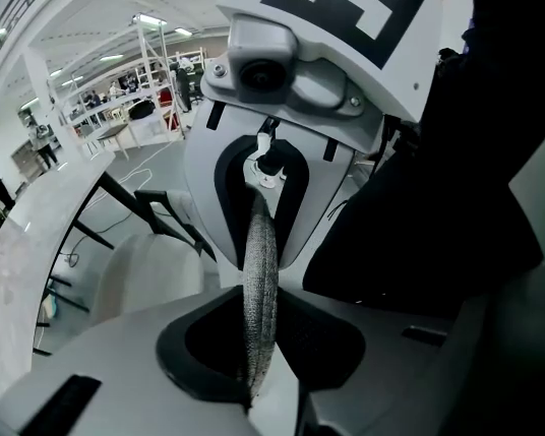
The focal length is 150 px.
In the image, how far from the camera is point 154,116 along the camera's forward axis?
155.4 cm

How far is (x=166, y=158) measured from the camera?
1.516 meters

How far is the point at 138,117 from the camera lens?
4.851 feet

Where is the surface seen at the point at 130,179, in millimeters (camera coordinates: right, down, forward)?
(-1564, -425, 1253)

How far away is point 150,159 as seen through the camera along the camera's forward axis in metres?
1.489

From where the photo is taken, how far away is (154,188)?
1200mm

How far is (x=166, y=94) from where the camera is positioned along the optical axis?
1835mm

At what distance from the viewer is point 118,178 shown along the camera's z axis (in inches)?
49.36

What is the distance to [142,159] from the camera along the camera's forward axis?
1.492 m

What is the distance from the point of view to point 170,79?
1.472 metres
